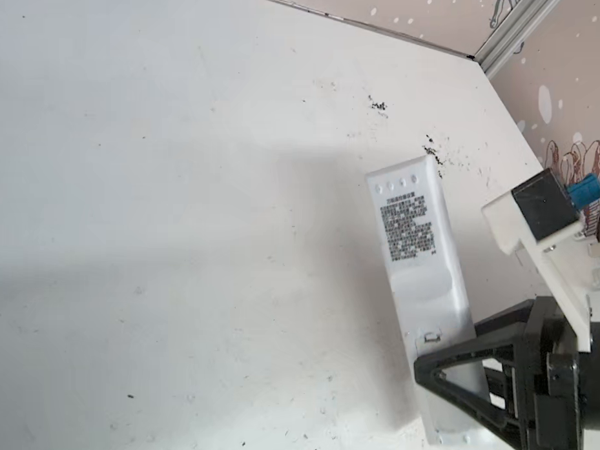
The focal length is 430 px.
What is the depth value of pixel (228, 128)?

0.408 m

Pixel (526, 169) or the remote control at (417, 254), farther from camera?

pixel (526, 169)

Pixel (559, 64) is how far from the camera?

0.689 m

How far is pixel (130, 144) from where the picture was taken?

0.358 m

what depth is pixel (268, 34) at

0.508 m

